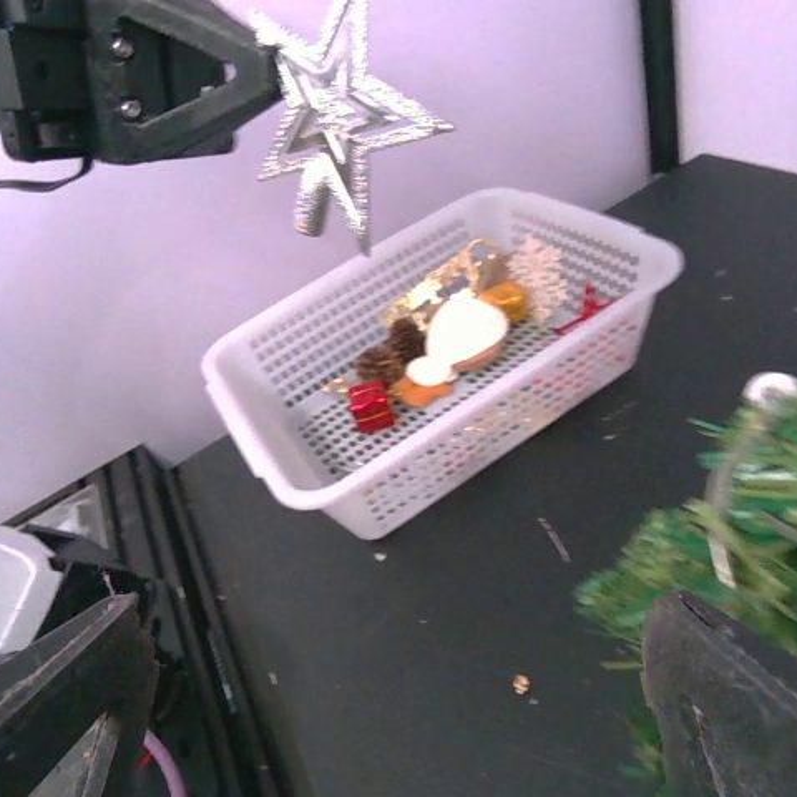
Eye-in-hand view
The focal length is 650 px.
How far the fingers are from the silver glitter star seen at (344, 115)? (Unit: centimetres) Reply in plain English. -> The gap is 17.1 centimetres.
